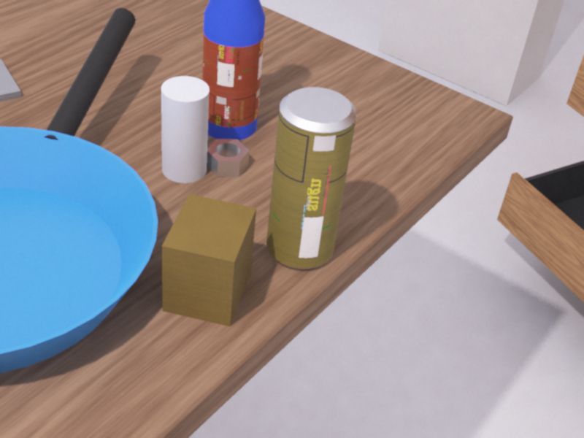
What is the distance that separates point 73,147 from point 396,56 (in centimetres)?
176.3

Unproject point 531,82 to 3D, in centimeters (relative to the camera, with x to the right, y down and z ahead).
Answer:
(64.4, -36.9, 228.2)

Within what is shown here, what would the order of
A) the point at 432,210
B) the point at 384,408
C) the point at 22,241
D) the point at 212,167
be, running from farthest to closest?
the point at 432,210 → the point at 384,408 → the point at 212,167 → the point at 22,241

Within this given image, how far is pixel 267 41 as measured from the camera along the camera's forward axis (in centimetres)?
91.2

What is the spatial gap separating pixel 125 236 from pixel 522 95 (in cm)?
180.1

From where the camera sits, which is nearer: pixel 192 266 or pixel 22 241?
pixel 192 266

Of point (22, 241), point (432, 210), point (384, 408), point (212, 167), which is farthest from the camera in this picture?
point (432, 210)

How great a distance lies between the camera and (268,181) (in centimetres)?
72.7

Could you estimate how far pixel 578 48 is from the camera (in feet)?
8.144

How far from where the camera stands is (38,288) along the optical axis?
60.2 centimetres

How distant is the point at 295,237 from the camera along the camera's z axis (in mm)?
623

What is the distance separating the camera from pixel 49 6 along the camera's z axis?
3.042 feet

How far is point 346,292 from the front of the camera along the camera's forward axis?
1.625 meters

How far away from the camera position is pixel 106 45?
2.454 ft

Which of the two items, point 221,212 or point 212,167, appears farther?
point 212,167

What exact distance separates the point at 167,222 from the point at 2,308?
14.7cm

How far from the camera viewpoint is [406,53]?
2304 mm

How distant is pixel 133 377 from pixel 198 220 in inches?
4.49

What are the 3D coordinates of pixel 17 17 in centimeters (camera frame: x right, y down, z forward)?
(-29.2, -21.4, 90.2)

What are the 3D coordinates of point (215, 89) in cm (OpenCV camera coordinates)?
(-6.6, -11.2, 73.5)

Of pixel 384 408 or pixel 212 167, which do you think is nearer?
pixel 212 167

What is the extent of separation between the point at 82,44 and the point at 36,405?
0.455 meters

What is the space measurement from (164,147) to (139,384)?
224 mm
